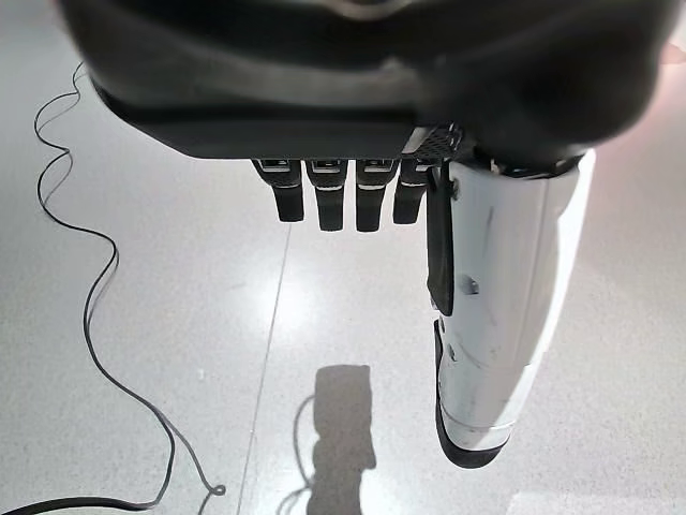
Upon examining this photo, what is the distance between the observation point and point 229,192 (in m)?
0.751

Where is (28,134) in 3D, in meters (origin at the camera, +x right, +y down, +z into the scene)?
(-0.780, -0.289, 0.824)

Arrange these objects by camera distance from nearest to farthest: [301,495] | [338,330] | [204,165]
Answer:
[301,495], [338,330], [204,165]

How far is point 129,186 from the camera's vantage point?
74.4 centimetres

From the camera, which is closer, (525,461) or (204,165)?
(525,461)

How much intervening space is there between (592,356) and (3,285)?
1.001 m

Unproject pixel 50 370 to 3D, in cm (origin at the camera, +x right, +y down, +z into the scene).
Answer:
(-44.9, 17.3, 51.3)

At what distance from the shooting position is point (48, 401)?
1.599 feet

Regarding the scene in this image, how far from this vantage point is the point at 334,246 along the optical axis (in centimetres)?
68.1

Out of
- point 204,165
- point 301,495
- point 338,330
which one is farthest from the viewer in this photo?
point 204,165

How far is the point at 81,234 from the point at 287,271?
0.406m

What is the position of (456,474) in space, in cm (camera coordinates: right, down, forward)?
(13.9, 29.5, 46.3)

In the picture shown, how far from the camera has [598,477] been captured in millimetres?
468

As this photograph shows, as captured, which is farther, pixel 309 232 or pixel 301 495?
pixel 309 232

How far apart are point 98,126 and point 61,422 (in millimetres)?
710

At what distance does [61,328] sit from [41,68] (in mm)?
925

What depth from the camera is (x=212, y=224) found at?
2.281 ft

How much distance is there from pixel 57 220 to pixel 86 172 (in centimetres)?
14.1

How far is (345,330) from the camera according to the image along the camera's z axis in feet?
1.892

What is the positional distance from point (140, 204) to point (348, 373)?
550 millimetres

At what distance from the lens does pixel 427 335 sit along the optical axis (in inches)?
22.84

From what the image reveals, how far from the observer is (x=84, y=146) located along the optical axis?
810 millimetres

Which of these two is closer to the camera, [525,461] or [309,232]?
[525,461]
